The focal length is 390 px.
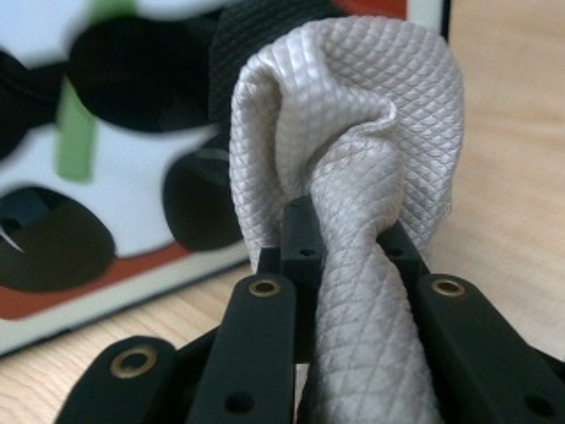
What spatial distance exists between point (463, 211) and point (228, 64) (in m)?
0.111

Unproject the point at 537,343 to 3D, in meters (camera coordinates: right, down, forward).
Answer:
(0.083, 0.043, 0.122)

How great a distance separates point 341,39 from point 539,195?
4.54 inches

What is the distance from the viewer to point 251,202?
9.6 cm

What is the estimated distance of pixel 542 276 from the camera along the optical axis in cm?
13.2

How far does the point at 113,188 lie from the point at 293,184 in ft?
0.162

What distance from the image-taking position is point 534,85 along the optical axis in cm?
17.4

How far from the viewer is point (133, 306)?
14.2cm

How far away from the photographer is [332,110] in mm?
84

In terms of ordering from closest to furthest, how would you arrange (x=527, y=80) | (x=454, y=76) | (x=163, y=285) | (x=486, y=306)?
(x=486, y=306)
(x=454, y=76)
(x=163, y=285)
(x=527, y=80)

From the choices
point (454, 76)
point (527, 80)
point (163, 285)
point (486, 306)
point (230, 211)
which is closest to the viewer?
point (486, 306)

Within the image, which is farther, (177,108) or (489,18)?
(489,18)

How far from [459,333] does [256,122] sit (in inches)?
2.26

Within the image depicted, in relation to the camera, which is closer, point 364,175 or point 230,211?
point 364,175

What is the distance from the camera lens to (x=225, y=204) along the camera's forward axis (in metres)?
0.108

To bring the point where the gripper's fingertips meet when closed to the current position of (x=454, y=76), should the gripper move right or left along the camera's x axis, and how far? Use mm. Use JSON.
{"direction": "right", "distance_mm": 28}

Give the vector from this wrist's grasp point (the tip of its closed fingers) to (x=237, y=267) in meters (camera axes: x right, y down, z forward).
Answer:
(-0.030, 0.015, 0.033)

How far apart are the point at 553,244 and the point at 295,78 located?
4.70 inches

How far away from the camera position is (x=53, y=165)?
9.8 cm

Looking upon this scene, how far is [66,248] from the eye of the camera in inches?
4.51

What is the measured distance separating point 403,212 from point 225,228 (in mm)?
57

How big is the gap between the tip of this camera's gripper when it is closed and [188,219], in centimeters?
4.3

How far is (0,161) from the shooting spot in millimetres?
94

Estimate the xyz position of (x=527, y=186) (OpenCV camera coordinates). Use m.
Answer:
(0.098, -0.010, 0.149)

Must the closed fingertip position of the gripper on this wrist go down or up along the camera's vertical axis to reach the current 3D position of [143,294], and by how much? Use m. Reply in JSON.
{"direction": "down", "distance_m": 0.022}

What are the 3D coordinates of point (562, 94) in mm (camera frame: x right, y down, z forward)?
(128, -54, 169)

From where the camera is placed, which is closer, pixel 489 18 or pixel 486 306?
pixel 486 306
